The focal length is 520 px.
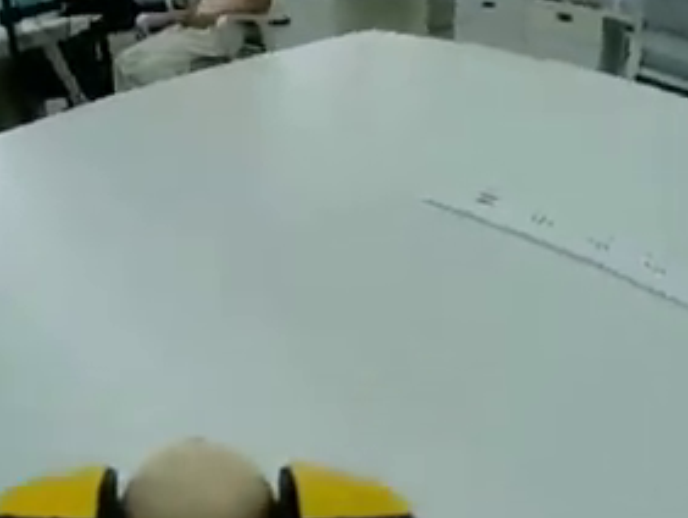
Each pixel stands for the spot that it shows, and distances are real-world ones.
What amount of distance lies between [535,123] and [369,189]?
246 millimetres

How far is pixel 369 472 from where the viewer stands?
0.17m

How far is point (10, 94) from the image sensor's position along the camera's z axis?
1646 mm

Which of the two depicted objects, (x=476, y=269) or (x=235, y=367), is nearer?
(x=235, y=367)

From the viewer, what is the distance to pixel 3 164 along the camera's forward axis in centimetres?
39.9

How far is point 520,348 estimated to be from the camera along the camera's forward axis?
0.22 metres

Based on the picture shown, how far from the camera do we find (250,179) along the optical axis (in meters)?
0.37

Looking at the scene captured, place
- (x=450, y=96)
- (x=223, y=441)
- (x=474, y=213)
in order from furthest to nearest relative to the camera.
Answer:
(x=450, y=96)
(x=474, y=213)
(x=223, y=441)

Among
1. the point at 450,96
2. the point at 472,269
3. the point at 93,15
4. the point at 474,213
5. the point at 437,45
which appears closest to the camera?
the point at 472,269

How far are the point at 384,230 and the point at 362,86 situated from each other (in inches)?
13.34

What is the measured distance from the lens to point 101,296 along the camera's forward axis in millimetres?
245

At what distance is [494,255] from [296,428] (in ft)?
0.53

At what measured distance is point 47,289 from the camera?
0.810ft

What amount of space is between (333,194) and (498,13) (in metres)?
2.32

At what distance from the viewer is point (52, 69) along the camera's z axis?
1724 millimetres

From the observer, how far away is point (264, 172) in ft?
1.23

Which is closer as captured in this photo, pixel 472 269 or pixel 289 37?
pixel 472 269

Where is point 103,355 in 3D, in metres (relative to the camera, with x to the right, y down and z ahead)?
(-0.105, 0.045, 0.209)

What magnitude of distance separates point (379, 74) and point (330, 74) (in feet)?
0.21

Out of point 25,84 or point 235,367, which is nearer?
point 235,367

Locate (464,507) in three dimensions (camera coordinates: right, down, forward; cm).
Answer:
(4.6, 8.3, 15.8)

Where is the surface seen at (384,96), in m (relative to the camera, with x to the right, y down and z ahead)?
(0.050, -0.177, 0.551)

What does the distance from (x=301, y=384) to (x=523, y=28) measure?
244.5 centimetres
